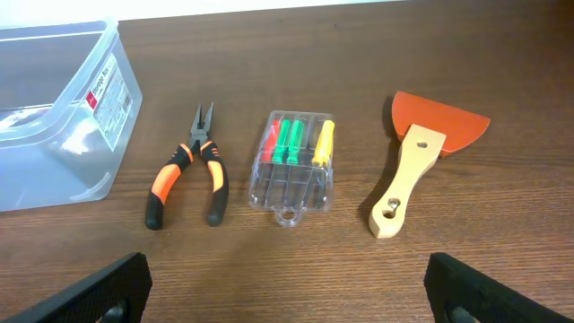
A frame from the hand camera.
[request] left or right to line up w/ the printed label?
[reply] left
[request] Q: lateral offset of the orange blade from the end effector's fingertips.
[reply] right 15.8 cm
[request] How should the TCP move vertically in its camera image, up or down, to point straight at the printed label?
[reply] up
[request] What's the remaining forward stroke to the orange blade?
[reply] 22.6 cm
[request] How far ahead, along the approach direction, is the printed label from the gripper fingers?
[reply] 20.0 cm
